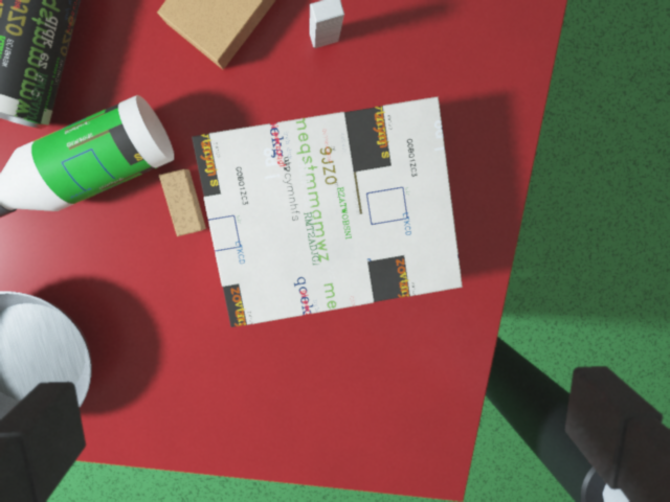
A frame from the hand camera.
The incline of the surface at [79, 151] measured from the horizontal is 3°.
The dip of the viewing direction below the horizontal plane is 81°.
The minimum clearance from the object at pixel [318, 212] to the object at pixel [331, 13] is 6.6 centimeters.
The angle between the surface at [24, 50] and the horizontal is 27°.
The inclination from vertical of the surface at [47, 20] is 42°.
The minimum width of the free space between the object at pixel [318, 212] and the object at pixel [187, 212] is 1.5 centimeters.
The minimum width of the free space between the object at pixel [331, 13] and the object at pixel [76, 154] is 15.3 centimeters.
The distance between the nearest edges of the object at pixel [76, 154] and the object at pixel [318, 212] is 2.6 centimeters.
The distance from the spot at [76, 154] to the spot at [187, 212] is 9.7 centimeters.
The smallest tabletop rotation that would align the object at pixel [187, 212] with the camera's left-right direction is 76°.
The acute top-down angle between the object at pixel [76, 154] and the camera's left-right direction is 24°.
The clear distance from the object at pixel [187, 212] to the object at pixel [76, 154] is 0.7 centimeters.
